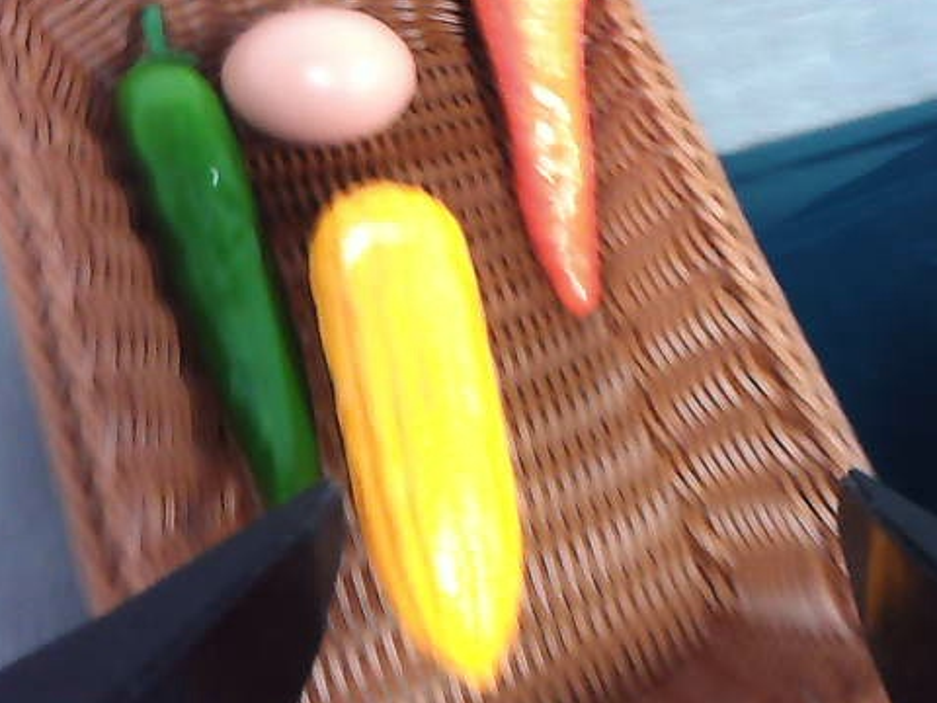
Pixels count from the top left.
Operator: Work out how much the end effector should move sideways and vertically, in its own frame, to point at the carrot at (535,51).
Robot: left 2.0 cm and up 4.2 cm
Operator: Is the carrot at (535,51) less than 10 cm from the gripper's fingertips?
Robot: nope
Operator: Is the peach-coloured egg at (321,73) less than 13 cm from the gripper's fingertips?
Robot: nope
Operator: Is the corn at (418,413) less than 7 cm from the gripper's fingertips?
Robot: nope
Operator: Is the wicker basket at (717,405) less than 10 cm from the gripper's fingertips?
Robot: nope
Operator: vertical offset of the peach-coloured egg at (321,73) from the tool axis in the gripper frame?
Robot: up 3.6 cm
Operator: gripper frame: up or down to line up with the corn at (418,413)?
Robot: down
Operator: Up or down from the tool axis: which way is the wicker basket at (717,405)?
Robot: down
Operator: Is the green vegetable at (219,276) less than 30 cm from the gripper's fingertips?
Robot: yep
